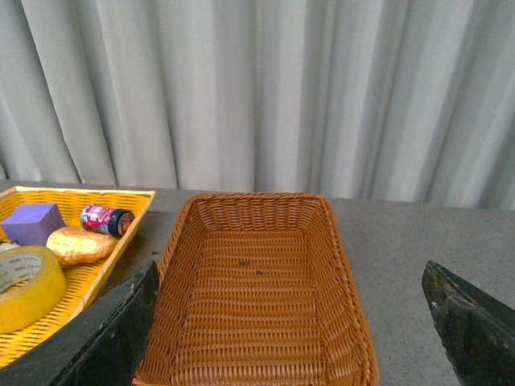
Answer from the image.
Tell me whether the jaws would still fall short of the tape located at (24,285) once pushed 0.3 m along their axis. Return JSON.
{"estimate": false}

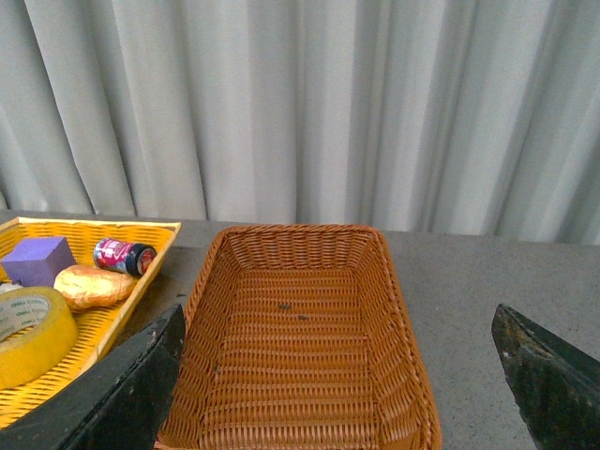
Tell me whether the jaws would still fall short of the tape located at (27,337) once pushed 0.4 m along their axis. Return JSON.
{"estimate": false}

